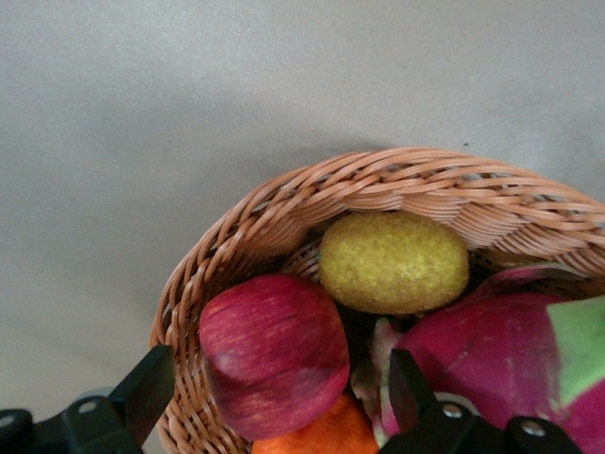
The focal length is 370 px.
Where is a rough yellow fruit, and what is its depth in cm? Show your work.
Pixel: (394, 262)
Opposite edges: (319, 263), (468, 263)
Span in the image = 468 - 319 = 149 px
Real span: about 6.3 cm
Distance from the camera = focal length * real span / span in the image = 370 * 6.3 / 149 = 15.6 cm
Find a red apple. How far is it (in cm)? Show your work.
Pixel: (275, 355)
Opposite edges: (255, 278), (296, 429)
Span in the image = sqrt((296 - 255)^2 + (429 - 278)^2) = 156 px
Real span: about 6.7 cm
Distance from the camera = focal length * real span / span in the image = 370 * 6.7 / 156 = 15.9 cm
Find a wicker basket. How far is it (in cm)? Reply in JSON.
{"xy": [285, 199], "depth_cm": 15.4}
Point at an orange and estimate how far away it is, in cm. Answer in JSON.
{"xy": [307, 438], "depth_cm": 17.3}
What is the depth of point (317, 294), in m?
0.164
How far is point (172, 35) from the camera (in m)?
0.208
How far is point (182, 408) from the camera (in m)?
0.194
